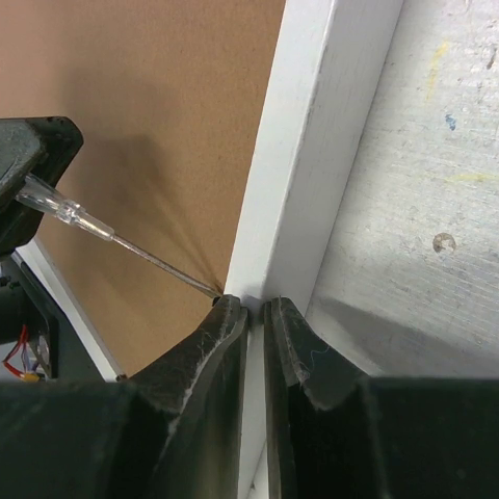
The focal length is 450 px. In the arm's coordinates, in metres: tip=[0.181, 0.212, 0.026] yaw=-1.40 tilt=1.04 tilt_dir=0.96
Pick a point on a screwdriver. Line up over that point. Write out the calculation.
Screwdriver: pixel (38, 197)
Going straight down, the gripper lands at: (254, 304)
Offset right in the image ≈ -0.085 m
Offset up in the image ≈ 0.031 m
Image right, in the arm's axes = (cos(yaw), sin(yaw)) = (cos(-1.40), sin(-1.40)) = (0.170, -0.985)
Image up, in the arm's axes = (-sin(yaw), cos(yaw)) = (0.985, 0.170)
Move = offset right × image right + offset up × image up = -0.085 × (0.170, -0.985) + 0.031 × (0.985, 0.170) = (0.016, 0.089) m
Target = tip + move = (0.181, 0.212) + (0.016, 0.089) = (0.197, 0.301) m
Length of the move = √(0.016² + 0.089²) = 0.090 m
Already lined up (within 0.02 m)? 0.090 ≥ 0.02, so no
